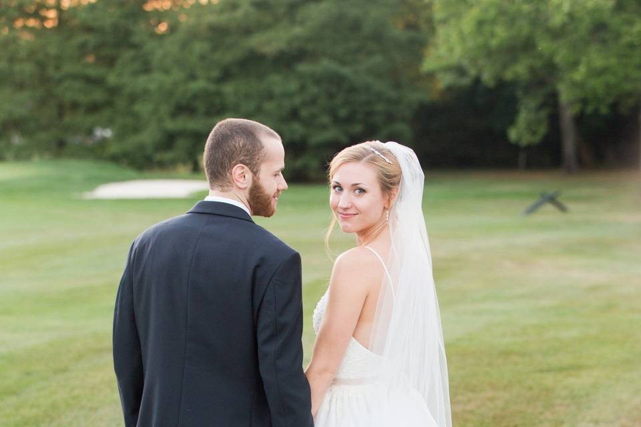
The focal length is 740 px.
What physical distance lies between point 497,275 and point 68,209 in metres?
13.1

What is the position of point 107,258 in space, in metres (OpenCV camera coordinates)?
(-3.76, 0.79, 13.09)

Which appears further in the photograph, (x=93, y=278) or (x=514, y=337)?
(x=93, y=278)

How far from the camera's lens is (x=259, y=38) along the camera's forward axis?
113 feet

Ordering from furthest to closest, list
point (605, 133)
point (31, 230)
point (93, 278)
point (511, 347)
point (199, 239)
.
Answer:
point (605, 133)
point (31, 230)
point (93, 278)
point (511, 347)
point (199, 239)

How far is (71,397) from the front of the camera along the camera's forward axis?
6.05 metres

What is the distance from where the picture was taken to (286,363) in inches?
95.8

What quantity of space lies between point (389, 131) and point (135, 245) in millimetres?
34599

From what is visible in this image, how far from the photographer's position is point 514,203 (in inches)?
941

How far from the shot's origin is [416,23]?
4350cm

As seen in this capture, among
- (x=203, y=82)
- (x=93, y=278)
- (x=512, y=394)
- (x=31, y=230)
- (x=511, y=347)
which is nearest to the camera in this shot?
(x=512, y=394)

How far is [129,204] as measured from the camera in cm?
2223

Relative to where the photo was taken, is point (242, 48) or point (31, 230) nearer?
point (31, 230)

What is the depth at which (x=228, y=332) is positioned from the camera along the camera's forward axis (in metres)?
2.46

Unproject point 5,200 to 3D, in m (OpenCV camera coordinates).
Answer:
(-9.31, -0.38, 21.91)

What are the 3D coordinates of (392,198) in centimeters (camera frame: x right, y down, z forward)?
(31, -6, 313)

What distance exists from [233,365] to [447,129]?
43152 mm

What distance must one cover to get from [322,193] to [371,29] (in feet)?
35.9

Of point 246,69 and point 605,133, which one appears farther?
point 605,133

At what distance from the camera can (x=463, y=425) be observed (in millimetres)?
5461

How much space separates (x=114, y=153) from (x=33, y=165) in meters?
9.77

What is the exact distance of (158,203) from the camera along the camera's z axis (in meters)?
22.7

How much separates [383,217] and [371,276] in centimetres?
36
